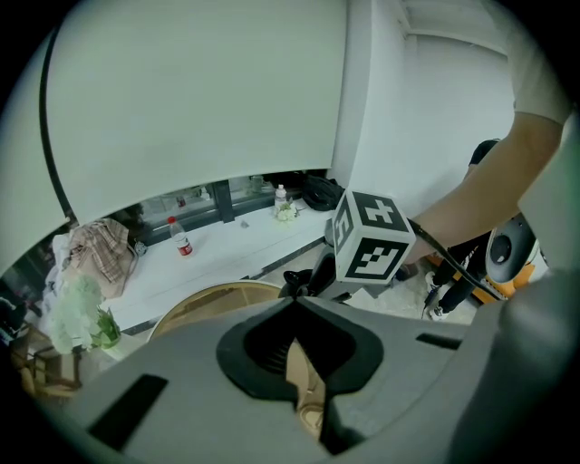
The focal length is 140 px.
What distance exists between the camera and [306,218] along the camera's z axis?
979 mm

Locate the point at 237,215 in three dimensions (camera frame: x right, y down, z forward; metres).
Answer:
(-0.385, -0.104, 0.915)

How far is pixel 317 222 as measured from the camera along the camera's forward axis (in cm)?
100.4

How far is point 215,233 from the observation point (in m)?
0.743

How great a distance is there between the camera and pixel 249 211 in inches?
38.30

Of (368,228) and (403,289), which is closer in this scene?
(368,228)

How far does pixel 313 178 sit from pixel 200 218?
2.667 ft

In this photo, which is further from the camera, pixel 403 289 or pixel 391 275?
pixel 403 289

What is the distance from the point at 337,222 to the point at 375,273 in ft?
0.236

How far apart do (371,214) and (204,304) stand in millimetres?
546

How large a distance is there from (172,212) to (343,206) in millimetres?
1160

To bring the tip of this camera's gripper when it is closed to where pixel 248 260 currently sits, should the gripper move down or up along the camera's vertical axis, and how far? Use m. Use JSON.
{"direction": "down", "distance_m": 0.126}

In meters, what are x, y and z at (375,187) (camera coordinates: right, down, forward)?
(0.778, -0.405, 1.140)

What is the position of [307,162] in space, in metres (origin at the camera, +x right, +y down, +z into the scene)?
(0.108, -0.493, 0.934)

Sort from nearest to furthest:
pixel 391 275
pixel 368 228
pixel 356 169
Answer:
pixel 368 228, pixel 391 275, pixel 356 169

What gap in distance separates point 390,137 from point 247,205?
1.307 meters

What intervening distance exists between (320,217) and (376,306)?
80.3 cm

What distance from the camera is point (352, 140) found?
2.994ft

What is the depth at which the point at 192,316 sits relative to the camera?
36.2 centimetres

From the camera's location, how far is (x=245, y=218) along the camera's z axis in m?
0.893

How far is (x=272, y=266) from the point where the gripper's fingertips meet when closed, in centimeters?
96.0

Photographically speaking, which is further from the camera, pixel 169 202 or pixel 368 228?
pixel 169 202

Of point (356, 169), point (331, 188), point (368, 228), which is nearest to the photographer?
point (368, 228)

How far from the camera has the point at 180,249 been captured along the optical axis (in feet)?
1.691

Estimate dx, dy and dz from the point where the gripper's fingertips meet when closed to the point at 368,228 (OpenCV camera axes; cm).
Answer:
(5.5, -5.4, -0.4)

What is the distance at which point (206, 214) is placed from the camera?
811mm

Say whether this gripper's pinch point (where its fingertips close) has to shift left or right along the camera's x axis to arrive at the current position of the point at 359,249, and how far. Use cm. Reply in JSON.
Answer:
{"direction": "right", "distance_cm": 5.2}
